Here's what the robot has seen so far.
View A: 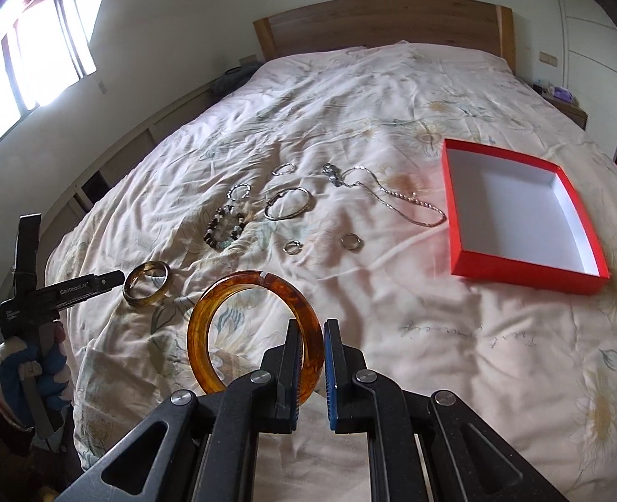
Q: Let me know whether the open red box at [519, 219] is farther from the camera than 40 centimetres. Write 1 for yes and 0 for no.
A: 0
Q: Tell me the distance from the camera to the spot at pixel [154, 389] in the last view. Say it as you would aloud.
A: twenty centimetres
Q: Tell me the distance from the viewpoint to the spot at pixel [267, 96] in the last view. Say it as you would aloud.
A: eighty-eight centimetres
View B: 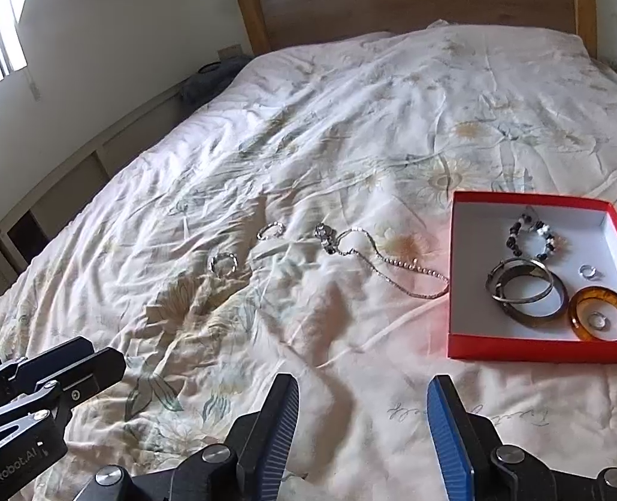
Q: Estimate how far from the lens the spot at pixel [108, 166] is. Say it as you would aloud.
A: one hundred sixty-five centimetres
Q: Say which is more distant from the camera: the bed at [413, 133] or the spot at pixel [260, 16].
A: the spot at pixel [260, 16]
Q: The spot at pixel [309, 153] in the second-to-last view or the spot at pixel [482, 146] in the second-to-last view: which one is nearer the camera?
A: the spot at pixel [482, 146] in the second-to-last view
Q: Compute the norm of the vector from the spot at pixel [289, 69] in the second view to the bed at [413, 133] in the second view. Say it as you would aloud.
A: one hundred two centimetres
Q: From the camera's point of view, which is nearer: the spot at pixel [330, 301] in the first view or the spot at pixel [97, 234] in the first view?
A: the spot at pixel [330, 301] in the first view
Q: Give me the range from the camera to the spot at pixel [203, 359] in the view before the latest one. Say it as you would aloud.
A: twelve centimetres
